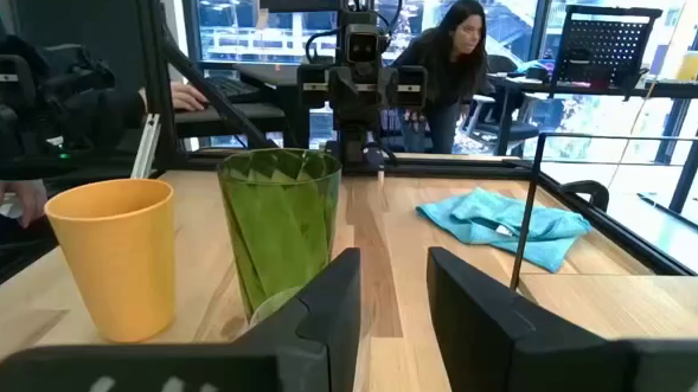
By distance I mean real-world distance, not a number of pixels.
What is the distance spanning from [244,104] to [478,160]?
0.698 m

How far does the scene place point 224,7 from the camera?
3367 millimetres

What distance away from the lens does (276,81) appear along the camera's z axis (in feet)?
3.771

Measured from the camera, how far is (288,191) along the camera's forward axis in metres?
0.252

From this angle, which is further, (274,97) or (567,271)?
(274,97)

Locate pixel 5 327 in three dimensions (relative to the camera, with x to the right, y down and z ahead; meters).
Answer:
(-0.300, 0.115, 0.343)

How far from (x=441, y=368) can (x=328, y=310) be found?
28.0cm

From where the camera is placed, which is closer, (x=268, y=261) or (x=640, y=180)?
(x=268, y=261)

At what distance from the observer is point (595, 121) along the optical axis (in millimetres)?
3453

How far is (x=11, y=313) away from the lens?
1.186 ft

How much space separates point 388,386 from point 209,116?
2.937ft

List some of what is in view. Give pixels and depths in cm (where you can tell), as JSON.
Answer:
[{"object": "person", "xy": [450, 66]}, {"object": "tumbler", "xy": [282, 225], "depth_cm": 26.1}]

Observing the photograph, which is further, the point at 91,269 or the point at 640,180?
the point at 640,180

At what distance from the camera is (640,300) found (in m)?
0.320

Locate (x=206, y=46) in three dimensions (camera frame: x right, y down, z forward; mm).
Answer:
(-1281, -1348, 3497)

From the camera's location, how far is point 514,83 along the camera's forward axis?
2584 millimetres

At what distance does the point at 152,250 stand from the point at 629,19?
9.053ft

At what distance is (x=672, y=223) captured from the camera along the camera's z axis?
271.7cm
